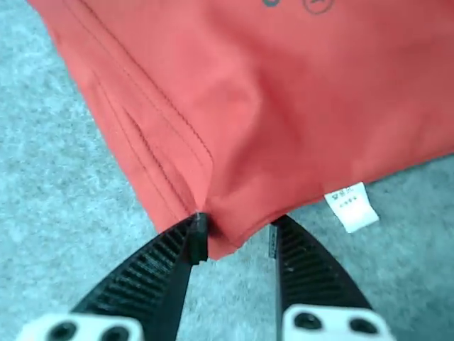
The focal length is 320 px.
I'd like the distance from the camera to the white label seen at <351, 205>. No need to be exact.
0.14 m.
